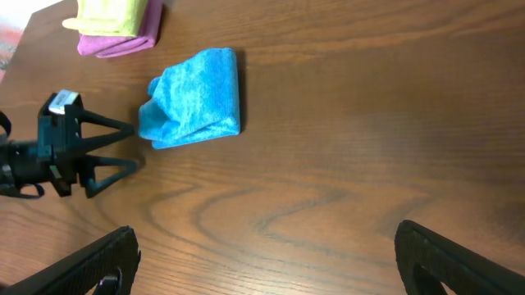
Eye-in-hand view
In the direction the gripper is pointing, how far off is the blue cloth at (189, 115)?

28.1 centimetres forward.

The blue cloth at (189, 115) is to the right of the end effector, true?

no

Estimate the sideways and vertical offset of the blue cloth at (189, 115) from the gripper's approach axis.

10.0 centimetres left; 4.2 centimetres down.

